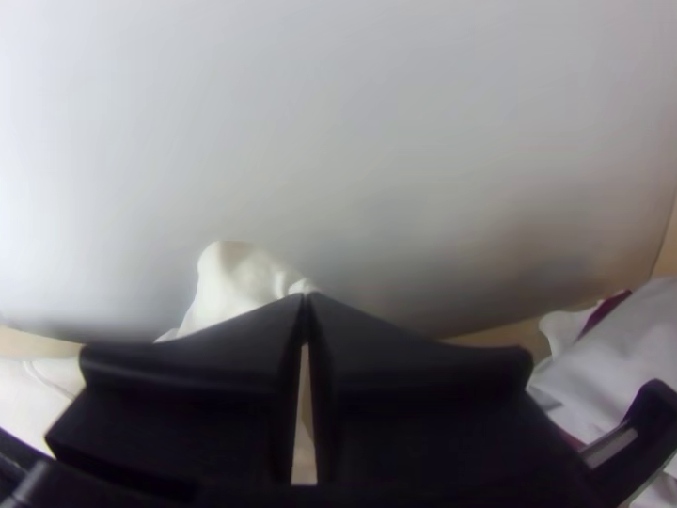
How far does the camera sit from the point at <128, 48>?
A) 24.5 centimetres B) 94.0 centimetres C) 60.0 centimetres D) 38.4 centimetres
A
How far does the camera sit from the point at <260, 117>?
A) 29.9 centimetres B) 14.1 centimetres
A
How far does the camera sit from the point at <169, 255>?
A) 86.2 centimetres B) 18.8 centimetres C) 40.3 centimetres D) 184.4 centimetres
C
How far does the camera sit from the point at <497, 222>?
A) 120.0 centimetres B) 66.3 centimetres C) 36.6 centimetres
C
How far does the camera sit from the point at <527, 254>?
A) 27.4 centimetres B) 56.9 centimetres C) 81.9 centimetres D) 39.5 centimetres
D
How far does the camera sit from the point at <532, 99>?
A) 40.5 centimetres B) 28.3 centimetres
B
